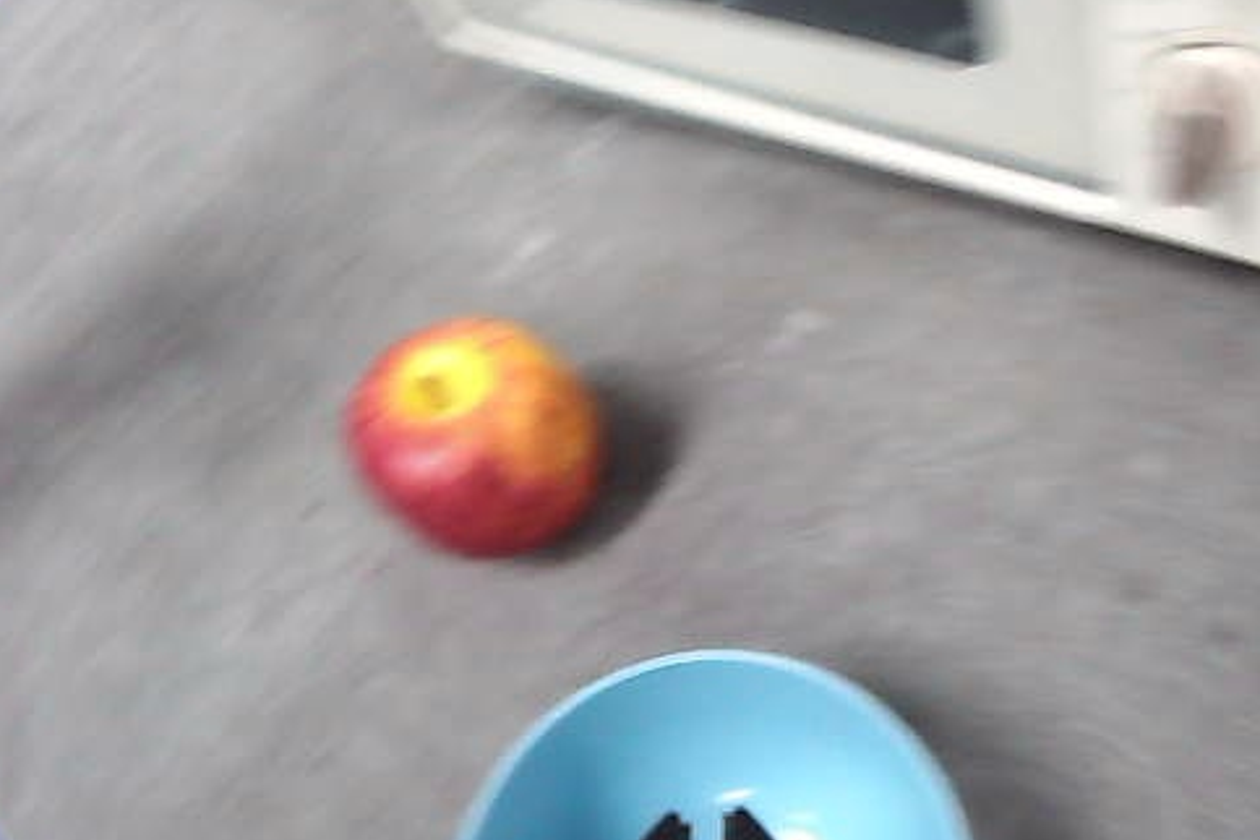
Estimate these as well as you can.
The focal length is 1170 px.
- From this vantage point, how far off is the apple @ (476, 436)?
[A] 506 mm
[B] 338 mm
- [B] 338 mm
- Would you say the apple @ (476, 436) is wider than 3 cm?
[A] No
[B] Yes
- [B] Yes
